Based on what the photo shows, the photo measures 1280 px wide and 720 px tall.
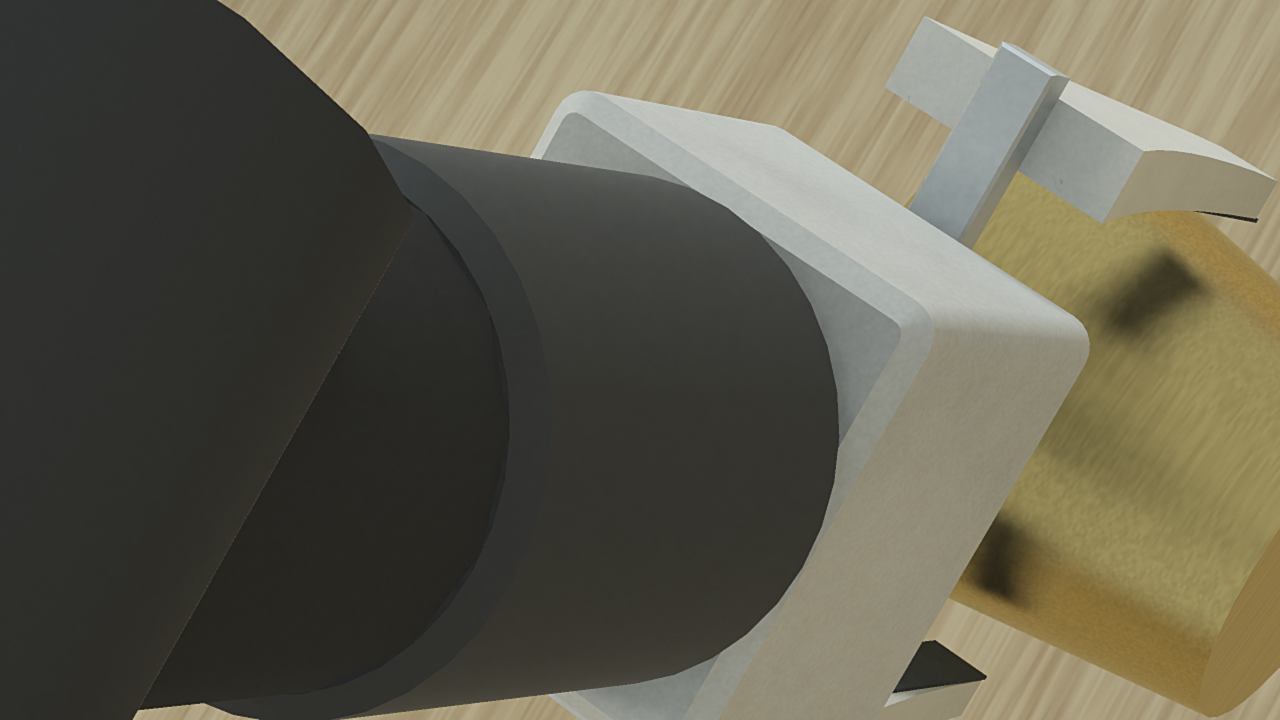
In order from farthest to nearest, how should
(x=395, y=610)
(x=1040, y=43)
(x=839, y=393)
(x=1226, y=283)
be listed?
(x=1040, y=43), (x=1226, y=283), (x=839, y=393), (x=395, y=610)

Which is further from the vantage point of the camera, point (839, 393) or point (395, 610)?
point (839, 393)

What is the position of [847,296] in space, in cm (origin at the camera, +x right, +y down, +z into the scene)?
(2.4, -0.7, 43.5)

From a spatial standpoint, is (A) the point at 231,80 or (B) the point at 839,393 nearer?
(A) the point at 231,80

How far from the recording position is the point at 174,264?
0.971 ft

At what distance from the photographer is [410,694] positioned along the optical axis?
377 mm

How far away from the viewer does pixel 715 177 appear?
0.445 metres

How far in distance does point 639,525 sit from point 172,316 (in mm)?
102

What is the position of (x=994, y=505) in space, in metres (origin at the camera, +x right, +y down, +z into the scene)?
(0.046, 0.019, 0.483)

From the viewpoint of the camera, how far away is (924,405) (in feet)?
1.449

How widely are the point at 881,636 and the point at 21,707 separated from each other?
0.659 ft

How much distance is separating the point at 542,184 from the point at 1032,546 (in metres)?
0.207

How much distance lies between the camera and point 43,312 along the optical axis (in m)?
0.289

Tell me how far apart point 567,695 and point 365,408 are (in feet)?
0.380

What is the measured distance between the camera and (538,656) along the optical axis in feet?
1.281

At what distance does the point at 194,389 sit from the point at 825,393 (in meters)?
0.142

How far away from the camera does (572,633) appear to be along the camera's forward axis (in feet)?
1.286

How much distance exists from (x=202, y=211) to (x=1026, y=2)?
2.068ft

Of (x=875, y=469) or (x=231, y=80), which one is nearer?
(x=231, y=80)

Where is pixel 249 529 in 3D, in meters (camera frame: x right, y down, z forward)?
(-0.034, 0.015, 0.329)

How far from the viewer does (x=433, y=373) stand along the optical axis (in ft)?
1.167

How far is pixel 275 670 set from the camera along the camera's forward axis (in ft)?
1.166

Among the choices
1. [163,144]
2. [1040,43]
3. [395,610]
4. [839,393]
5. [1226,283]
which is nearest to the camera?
[163,144]
